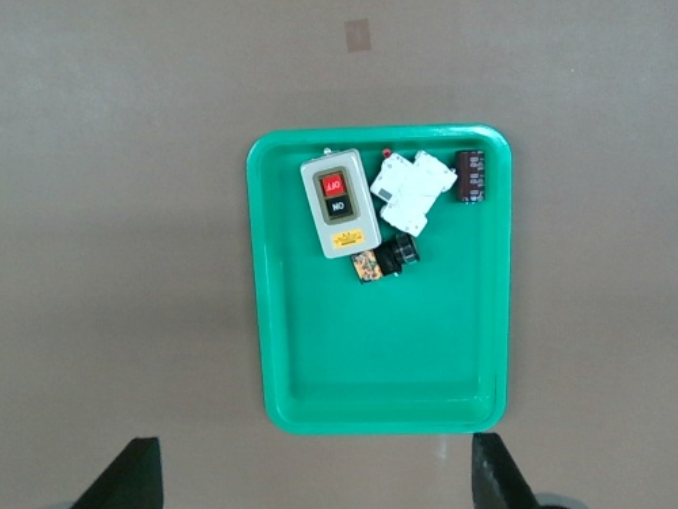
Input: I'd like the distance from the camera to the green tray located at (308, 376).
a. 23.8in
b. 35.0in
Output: a
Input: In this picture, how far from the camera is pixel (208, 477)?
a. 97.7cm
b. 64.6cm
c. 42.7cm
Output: b
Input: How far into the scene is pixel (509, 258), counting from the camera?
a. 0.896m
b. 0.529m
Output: b
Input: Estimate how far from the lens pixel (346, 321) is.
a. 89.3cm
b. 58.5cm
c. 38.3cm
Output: b
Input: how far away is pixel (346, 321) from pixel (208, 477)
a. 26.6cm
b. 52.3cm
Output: a
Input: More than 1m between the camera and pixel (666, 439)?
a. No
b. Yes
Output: a
